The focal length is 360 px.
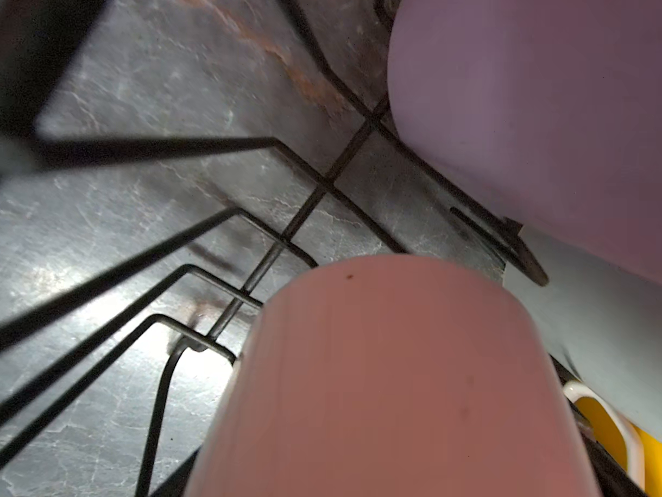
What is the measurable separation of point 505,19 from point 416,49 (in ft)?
0.113

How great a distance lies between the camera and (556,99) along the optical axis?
0.058 meters

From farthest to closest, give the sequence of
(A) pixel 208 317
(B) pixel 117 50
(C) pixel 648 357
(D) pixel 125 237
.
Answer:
(A) pixel 208 317 → (D) pixel 125 237 → (B) pixel 117 50 → (C) pixel 648 357

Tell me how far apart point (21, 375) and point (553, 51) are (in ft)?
0.675

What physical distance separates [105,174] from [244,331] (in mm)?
80

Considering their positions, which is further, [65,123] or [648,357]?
[65,123]

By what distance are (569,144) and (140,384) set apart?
0.620 feet

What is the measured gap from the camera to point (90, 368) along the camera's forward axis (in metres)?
0.171

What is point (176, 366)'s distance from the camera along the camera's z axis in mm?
180

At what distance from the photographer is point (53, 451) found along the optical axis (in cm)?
18.4

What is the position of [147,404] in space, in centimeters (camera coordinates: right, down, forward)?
(-8.2, 6.7, 18.5)

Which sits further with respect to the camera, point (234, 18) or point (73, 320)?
point (73, 320)

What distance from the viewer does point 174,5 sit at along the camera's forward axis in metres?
0.125

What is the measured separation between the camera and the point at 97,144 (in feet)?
0.449

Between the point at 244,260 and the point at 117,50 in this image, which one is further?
the point at 244,260

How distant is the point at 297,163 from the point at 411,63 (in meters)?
0.063

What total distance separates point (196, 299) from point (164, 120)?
68 millimetres

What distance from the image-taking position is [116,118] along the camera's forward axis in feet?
0.442

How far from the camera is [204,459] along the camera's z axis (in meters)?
0.069

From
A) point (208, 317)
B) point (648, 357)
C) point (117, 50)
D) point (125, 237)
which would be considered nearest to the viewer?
point (648, 357)

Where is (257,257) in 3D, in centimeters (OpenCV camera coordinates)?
(-3.0, 0.4, 16.5)

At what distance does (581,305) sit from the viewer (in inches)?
4.80

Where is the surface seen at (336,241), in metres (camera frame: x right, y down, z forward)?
(0.004, -0.003, 0.168)
